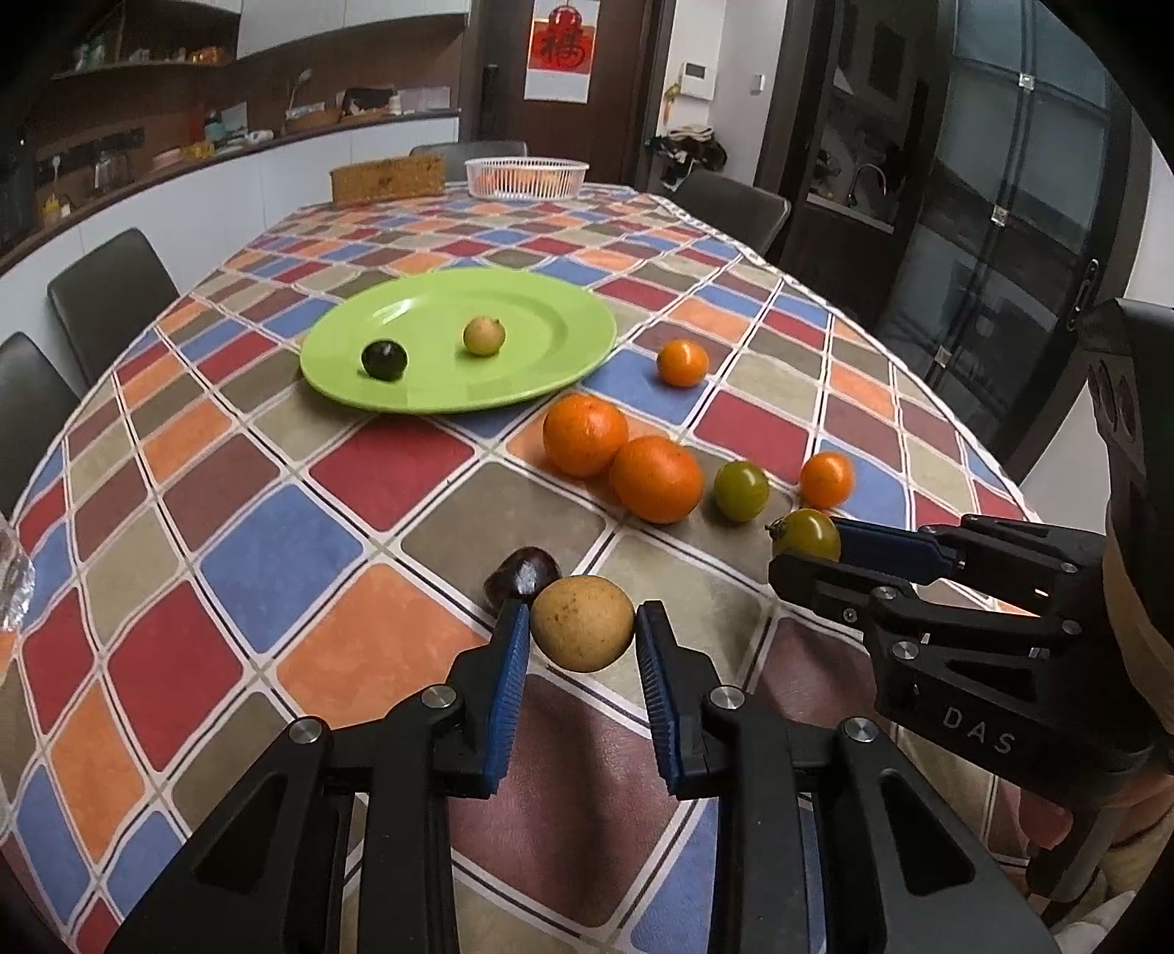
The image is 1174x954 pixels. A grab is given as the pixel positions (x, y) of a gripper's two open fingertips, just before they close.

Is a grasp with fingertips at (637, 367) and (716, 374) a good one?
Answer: Yes

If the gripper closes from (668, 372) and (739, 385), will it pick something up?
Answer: No

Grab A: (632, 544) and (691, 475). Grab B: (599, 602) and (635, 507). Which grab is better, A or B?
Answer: A

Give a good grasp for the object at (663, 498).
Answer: [[589, 482], [706, 532]]

